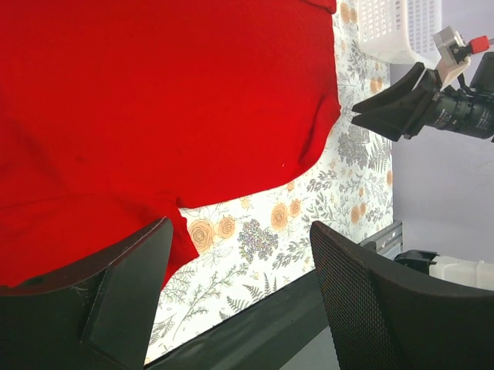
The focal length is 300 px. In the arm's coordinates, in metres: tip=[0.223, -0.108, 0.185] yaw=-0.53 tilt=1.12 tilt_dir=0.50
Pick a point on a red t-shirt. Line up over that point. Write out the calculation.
Red t-shirt: pixel (144, 108)
Spot straight below the gripper: (100, 209)
Error right in the picture ≈ 0.040 m
Error up in the picture ≈ 0.096 m
Picture right, in the arm's axes = (cos(yaw), sin(yaw)) = (cos(-0.53), sin(-0.53)) = (0.863, -0.506)
Picture up, in the arm's axes = (-sin(yaw), cos(yaw)) = (0.506, 0.863)
Move = error right × picture right + error up × picture up = 0.040 × (0.863, -0.506) + 0.096 × (0.506, 0.863) = (0.083, 0.063) m
New position = tip + move = (0.223, -0.108) + (0.083, 0.063) = (0.306, -0.045) m
Distance to move = √(0.083² + 0.063²) = 0.104 m
Lined up already (within 0.02 m)? 0.104 ≥ 0.02, so no
